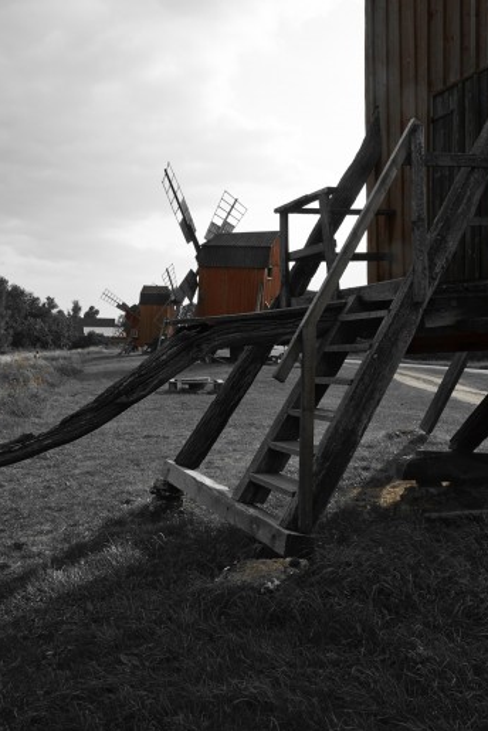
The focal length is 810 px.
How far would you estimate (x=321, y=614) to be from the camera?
15.1ft

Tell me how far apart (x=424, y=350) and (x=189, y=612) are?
5.04m

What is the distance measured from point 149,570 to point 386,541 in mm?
1757

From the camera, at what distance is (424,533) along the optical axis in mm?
5796

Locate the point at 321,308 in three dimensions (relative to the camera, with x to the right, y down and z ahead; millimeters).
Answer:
(571, -424, 5973)

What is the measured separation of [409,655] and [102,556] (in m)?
3.10

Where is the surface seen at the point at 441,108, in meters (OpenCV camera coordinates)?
(2.10, -2.74, 8.58)

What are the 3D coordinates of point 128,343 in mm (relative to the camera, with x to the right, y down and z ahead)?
(-10609, -2023, 74632)

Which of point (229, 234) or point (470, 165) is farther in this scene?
point (229, 234)

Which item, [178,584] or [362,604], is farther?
[178,584]

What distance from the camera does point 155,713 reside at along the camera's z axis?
380 cm

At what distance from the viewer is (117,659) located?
14.4 ft

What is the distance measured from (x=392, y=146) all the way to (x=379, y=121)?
19.3 inches

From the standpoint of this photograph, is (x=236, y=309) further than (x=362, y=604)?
Yes

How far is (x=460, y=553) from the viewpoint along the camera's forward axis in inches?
214

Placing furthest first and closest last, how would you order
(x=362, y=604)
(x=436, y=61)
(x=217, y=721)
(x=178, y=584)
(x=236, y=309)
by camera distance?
(x=236, y=309) → (x=436, y=61) → (x=178, y=584) → (x=362, y=604) → (x=217, y=721)

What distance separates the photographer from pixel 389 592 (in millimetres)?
4740

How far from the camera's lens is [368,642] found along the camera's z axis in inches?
171

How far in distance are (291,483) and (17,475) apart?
5893mm

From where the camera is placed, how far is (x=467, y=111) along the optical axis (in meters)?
8.14

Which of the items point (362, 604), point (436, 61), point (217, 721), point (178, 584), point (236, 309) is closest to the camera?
point (217, 721)

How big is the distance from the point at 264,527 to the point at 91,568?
1371 mm

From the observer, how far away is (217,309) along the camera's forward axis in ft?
135
